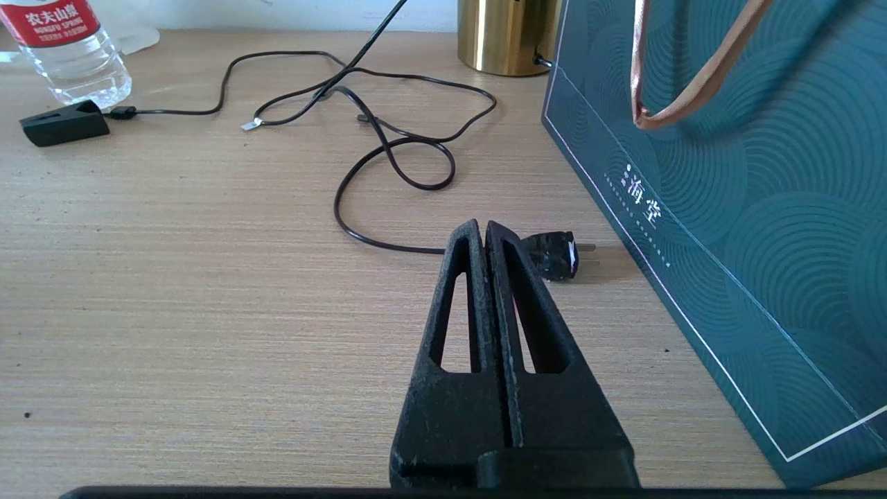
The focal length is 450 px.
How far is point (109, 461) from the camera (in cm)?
21.6
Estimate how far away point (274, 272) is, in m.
0.293
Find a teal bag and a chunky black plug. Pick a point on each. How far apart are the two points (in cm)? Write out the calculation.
Teal bag: at (727, 173), depth ≈ 20.5 cm
Chunky black plug: at (554, 256), depth ≈ 28.0 cm
Difference across the image ≈ 7.3 cm
Depth difference = 28.0 - 20.5 = 7.5 cm
Straight-line distance = √(difference across the image² + depth difference²) = √(7.3² + 7.5²) = 10.5 cm
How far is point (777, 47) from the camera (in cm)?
16.9
